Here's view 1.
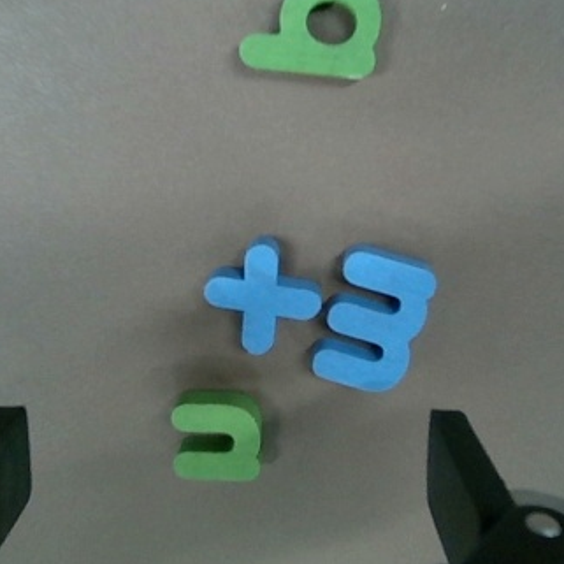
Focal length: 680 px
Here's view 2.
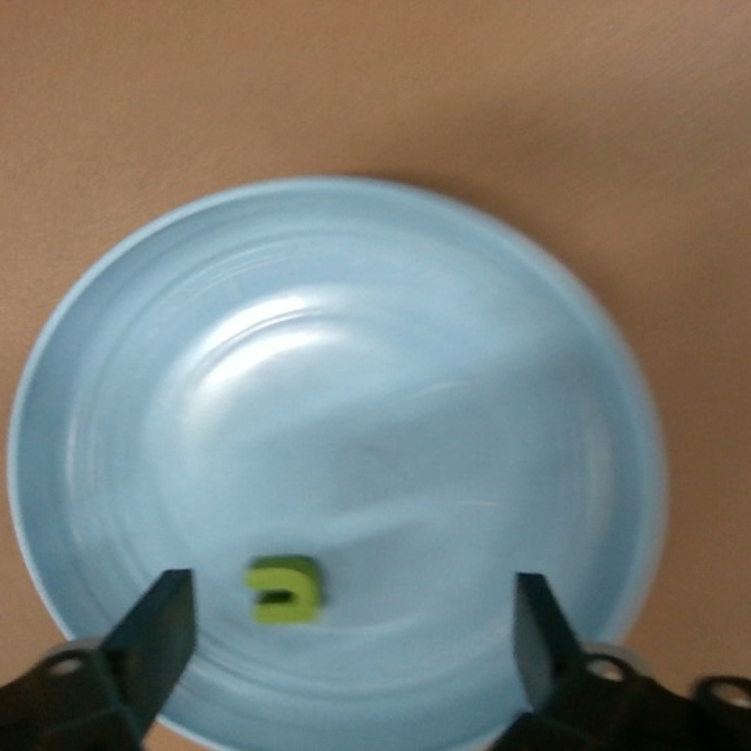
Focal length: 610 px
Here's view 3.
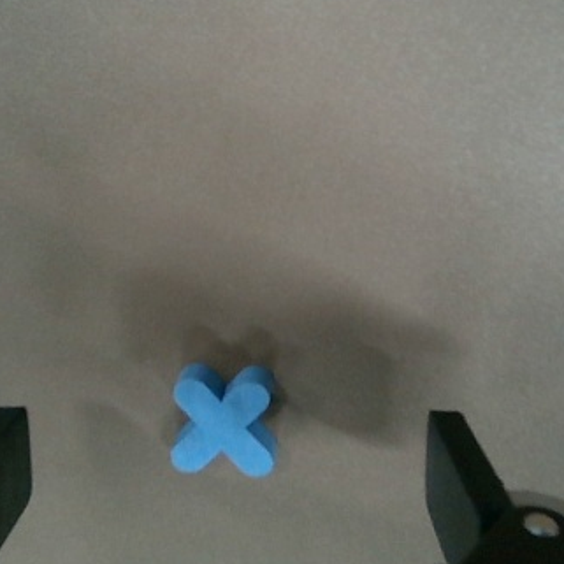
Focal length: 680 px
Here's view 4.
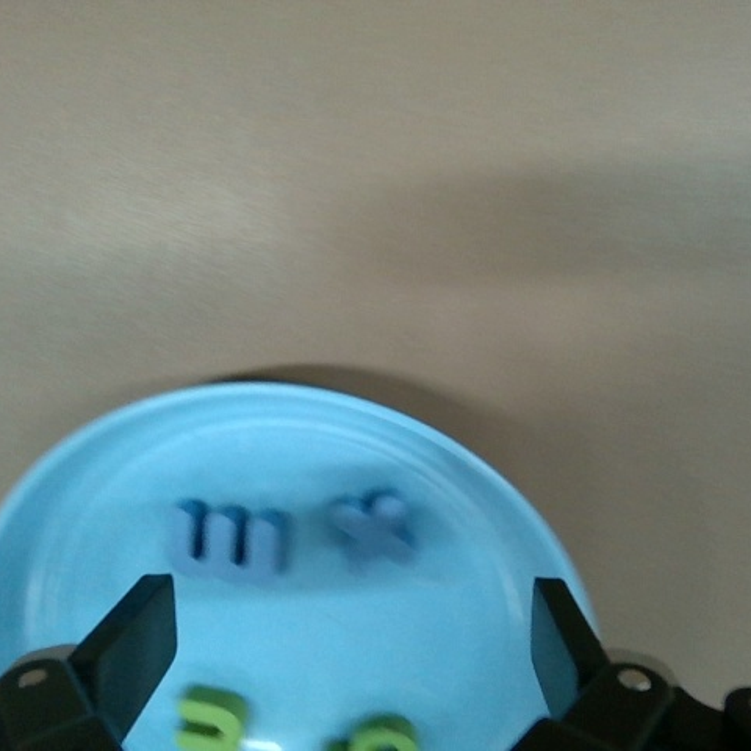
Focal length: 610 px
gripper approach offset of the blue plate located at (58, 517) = 0.031 m
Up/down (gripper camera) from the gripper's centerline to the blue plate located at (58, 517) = Up
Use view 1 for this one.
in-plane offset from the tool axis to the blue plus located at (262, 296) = Right 0.008 m, up 0.035 m
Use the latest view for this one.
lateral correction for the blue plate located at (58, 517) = Left
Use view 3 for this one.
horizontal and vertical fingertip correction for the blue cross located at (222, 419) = Left 0.001 m, up 0.011 m
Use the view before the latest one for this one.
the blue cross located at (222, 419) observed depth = 0.155 m
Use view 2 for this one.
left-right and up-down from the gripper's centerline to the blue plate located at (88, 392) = Left 0.087 m, up 0.056 m
